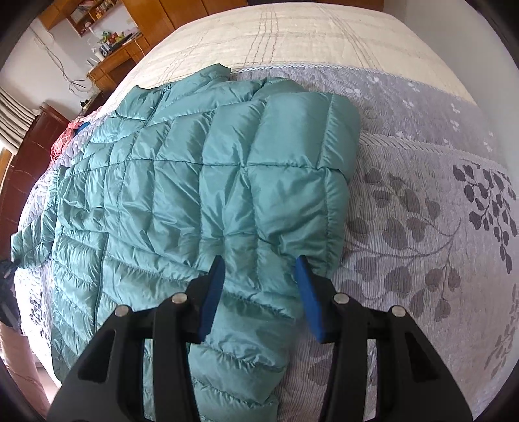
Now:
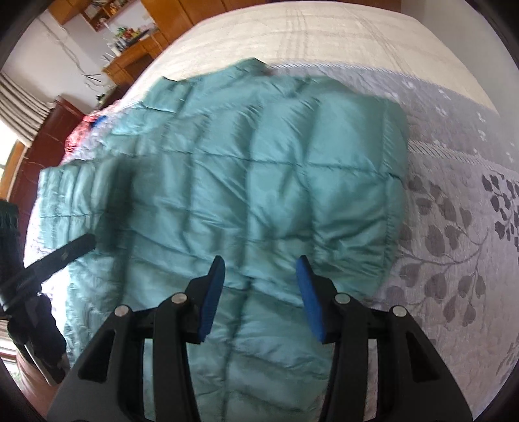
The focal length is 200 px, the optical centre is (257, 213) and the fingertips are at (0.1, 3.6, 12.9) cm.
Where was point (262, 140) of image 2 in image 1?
[210, 144]
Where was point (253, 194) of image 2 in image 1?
[203, 196]
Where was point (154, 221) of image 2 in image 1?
[123, 223]
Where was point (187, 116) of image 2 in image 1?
[154, 124]
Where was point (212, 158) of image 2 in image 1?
[170, 164]
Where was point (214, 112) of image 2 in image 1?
[175, 120]
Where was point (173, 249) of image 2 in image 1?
[139, 248]
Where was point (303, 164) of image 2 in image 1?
[245, 165]
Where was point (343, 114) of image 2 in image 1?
[285, 114]
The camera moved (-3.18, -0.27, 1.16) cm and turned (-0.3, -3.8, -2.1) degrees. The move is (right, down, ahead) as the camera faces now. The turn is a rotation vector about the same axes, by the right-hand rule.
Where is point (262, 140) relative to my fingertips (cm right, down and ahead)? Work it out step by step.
Same point in image 1: (210, 144)
Lens distortion: too large to triangulate
Depth: about 17.3 cm
Right of the camera: about 0.4 cm
Down from the camera: about -6.7 cm
From the fingertips = (right, down, depth) - fingertips = (0.4, -6.7, 17.3) - (0.1, 3.6, 12.9) = (0.3, -10.3, 4.4) cm
Is that point where the fingertips would close? no
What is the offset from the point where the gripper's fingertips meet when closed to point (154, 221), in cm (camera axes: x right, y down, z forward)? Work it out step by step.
Same point in image 1: (123, 223)
Lens distortion: too large to triangulate
Depth: about 18.0 cm
Right of the camera: about -10.2 cm
Down from the camera: about 0.7 cm
From the fingertips = (right, down, depth) - fingertips = (-10.2, 0.7, 18.0) - (0.1, 3.6, 12.9) = (-10.3, -2.9, 5.1) cm
Is that point where the fingertips would close? no
